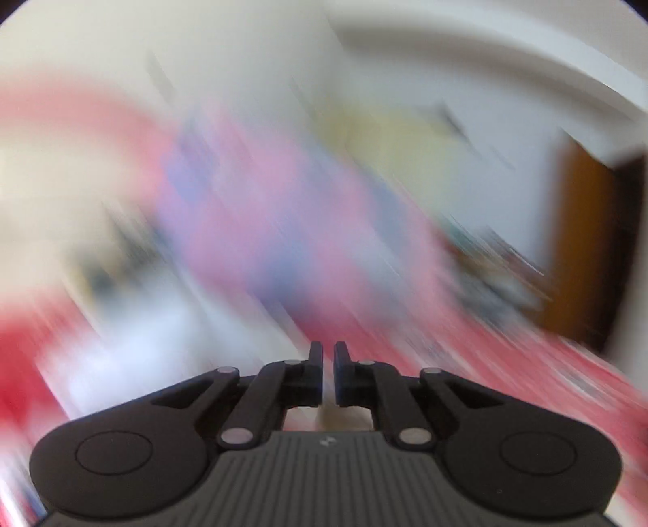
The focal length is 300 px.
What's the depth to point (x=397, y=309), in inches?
32.1 inches
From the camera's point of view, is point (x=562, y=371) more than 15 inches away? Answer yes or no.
yes
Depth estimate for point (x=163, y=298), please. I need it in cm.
36.9 centimetres
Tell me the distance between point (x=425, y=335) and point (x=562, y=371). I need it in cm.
58.9 centimetres
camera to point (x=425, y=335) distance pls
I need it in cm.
89.1 centimetres
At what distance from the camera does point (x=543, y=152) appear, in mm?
2057 millimetres
